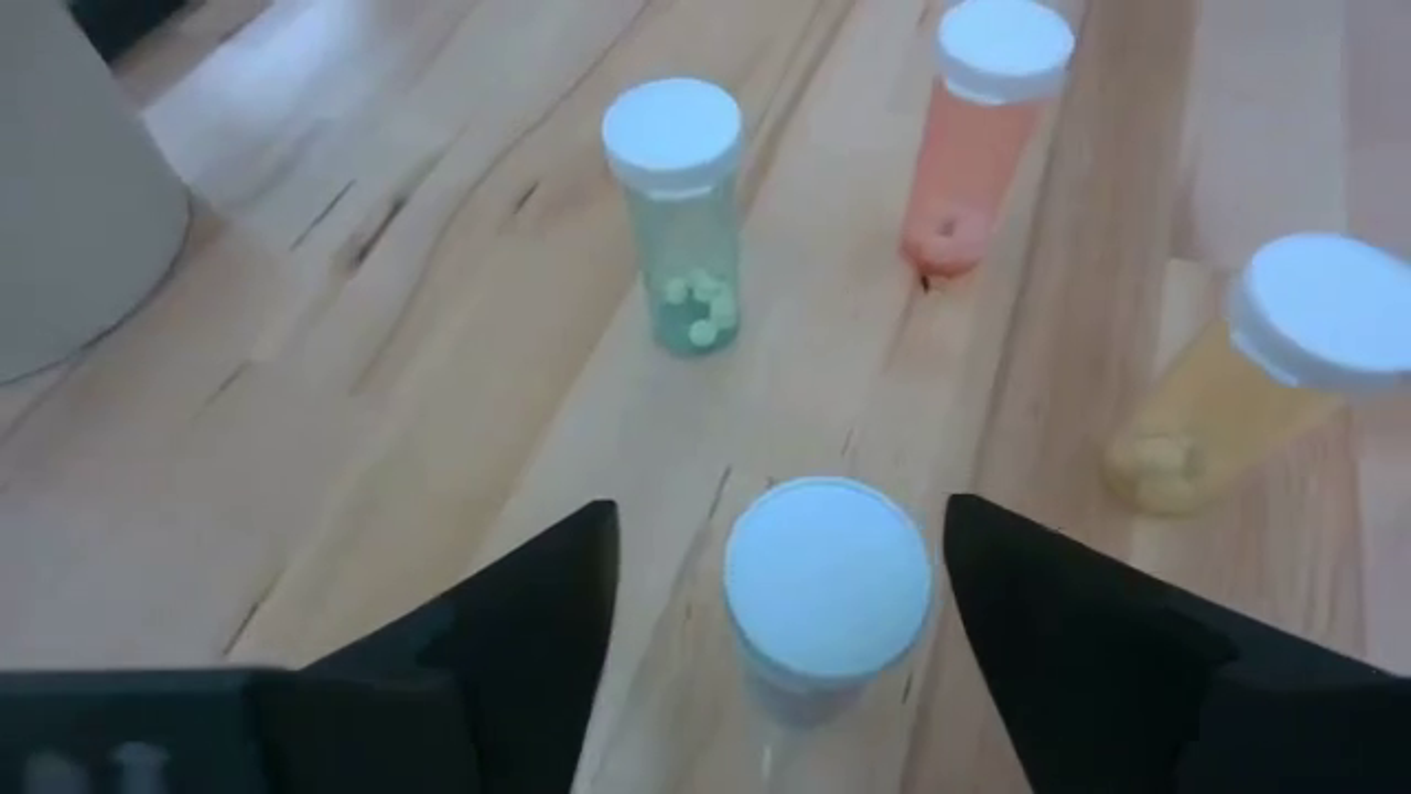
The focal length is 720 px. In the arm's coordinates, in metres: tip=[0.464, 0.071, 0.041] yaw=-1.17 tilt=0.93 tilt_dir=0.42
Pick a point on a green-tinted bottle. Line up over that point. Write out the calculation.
Green-tinted bottle: pixel (677, 210)
Spot straight below the gripper: (777, 529)
Error right in the image ≈ -0.016 m
Error up in the image ≈ 0.061 m
Image right, in the arm's axes = (cos(yaw), sin(yaw)) = (cos(-1.17), sin(-1.17)) = (0.390, -0.921)
Image up, in the arm's axes = (-sin(yaw), cos(yaw)) = (0.921, 0.390)
Move = error right × image right + error up × image up = -0.016 × (0.390, -0.921) + 0.061 × (0.921, 0.390) = (0.050, 0.039) m
Goal = tip + move = (0.464, 0.071) + (0.050, 0.039) = (0.514, 0.110) m
Length of the move = √(0.050² + 0.039²) = 0.063 m
Lined up already (within 0.02 m)? 0.063 ≥ 0.02, so no
